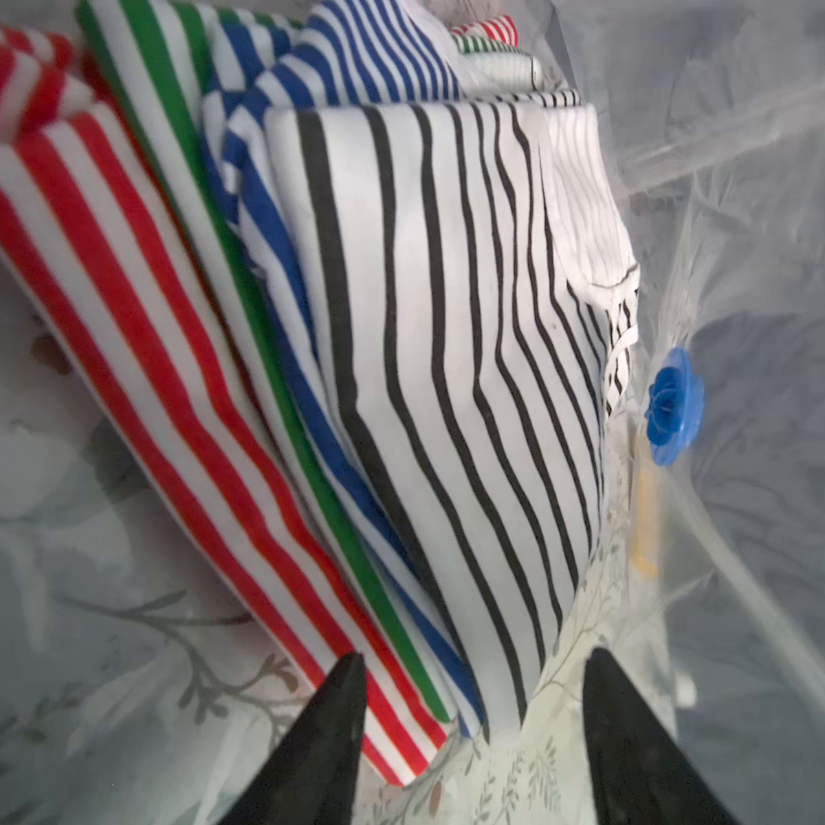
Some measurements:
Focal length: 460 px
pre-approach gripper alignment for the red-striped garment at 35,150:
Left 7.0 centimetres; up 9.0 centimetres
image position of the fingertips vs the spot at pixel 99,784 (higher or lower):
Higher
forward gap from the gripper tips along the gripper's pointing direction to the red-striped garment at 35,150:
2.1 centimetres
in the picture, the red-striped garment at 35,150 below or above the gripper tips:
Above
